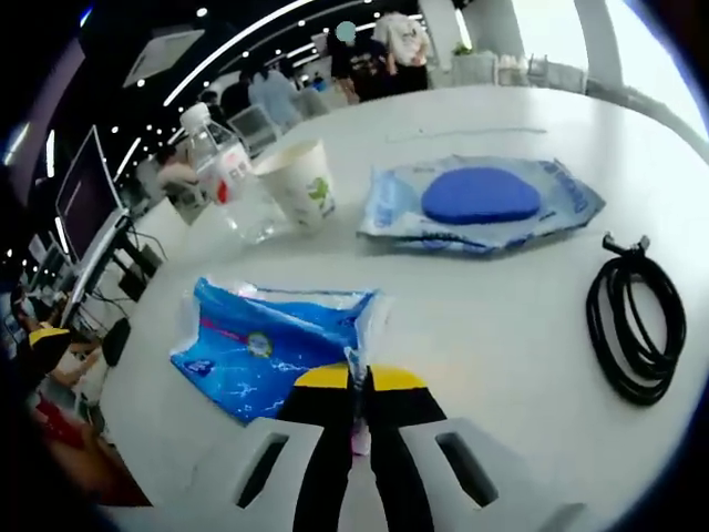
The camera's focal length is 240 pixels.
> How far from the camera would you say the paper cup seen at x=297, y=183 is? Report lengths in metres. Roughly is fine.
0.19 m.
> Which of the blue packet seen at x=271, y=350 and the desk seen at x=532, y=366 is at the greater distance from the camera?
The blue packet.
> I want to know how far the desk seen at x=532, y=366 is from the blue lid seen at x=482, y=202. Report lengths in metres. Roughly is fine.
0.13 m.
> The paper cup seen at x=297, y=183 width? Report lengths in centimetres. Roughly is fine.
6 cm.
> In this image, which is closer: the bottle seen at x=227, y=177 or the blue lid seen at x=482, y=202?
The blue lid.
